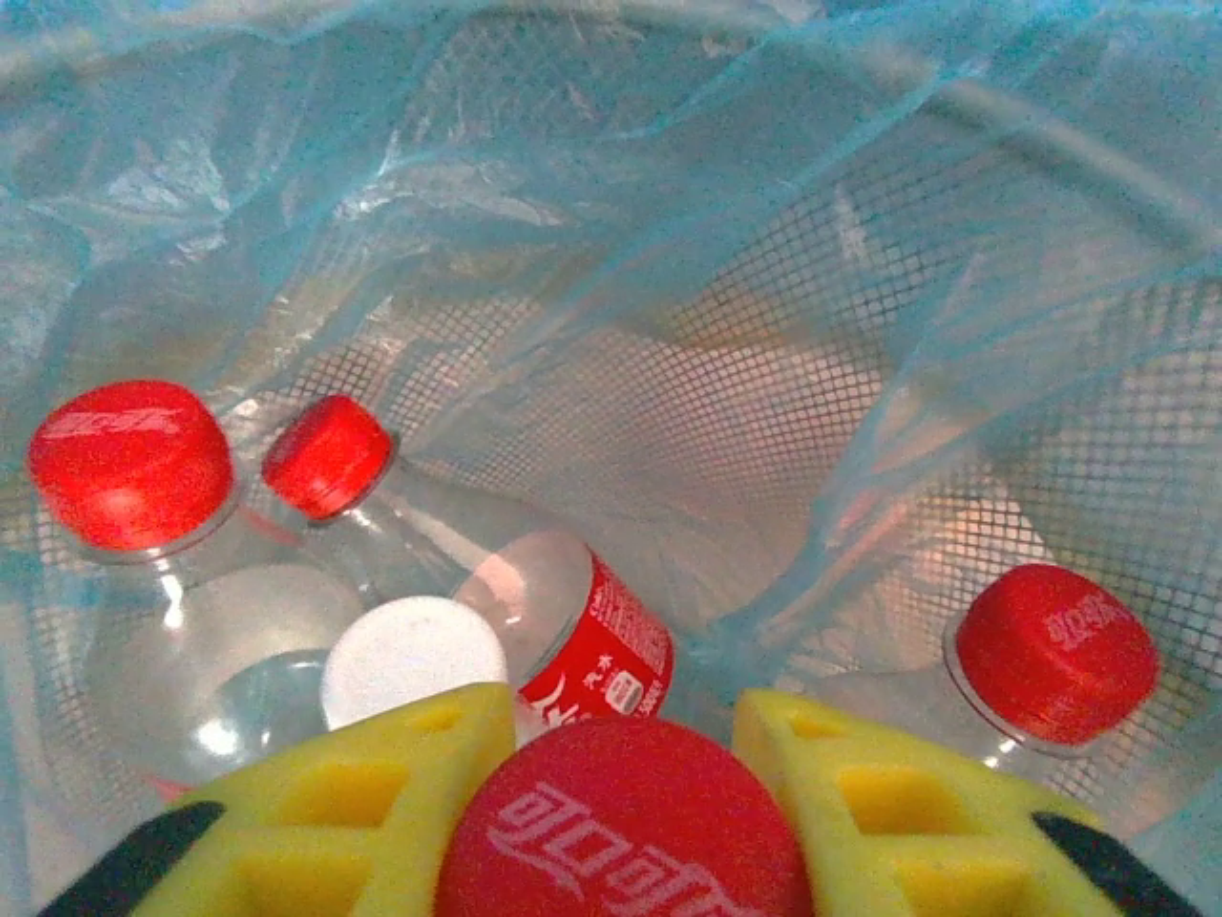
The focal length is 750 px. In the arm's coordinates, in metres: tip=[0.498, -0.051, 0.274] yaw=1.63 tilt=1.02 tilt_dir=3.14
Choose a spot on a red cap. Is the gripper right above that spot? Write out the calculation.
Red cap: at (621, 841)
Going straight down, the gripper lands at: (621, 730)
Offset right in the image: about -0.003 m
Offset up in the image: about -0.014 m
Image right, in the arm's axes = (cos(yaw), sin(yaw)) = (cos(1.63), sin(1.63)) = (-0.059, 0.998)
Image up, in the arm's axes = (-sin(yaw), cos(yaw)) = (-0.998, -0.059)
Move = offset right * image right + offset up * image up = -0.003 * (-0.059, 0.998) + (-0.014) * (-0.998, -0.059) = (0.014, -0.002) m
Goal = tip + move = (0.498, -0.051) + (0.014, -0.002) = (0.512, -0.053) m
Length of the move = sqrt(0.014^2 + (-0.002)^2) = 0.014 m
Lined up (within 0.02 m)? 0.014 < 0.02, so yes
